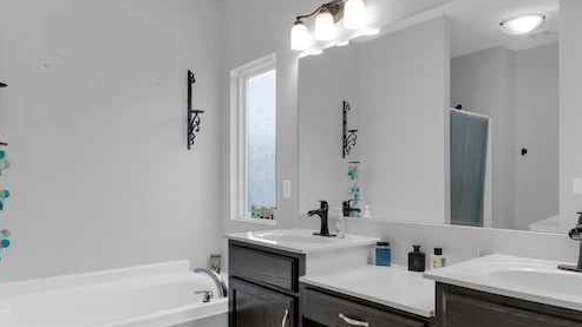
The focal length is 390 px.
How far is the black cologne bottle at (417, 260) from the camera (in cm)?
174.9
